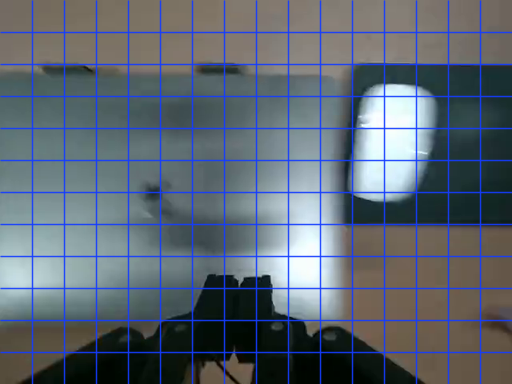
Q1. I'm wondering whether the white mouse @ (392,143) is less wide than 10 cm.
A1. Yes

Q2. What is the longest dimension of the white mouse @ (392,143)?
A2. 11.5 cm

